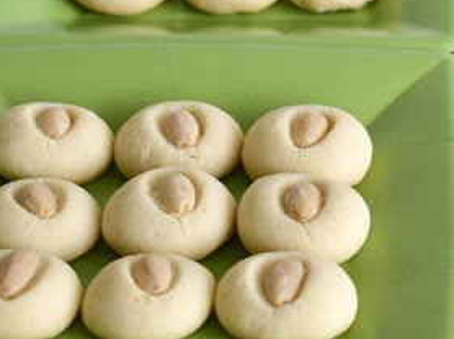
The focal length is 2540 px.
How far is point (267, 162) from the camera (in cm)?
66.0
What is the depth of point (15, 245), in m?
0.632
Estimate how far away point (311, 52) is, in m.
0.688
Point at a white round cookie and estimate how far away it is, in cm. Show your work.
Pixel: (286, 300)
Edge pixels: (216, 300), (356, 300)
Size in pixels = 356 - 216 = 140 px
Physical size: about 3.4 cm
Depth = focal length * physical size / size in pixels = 2540 * 3.4 / 140 = 61.7 cm
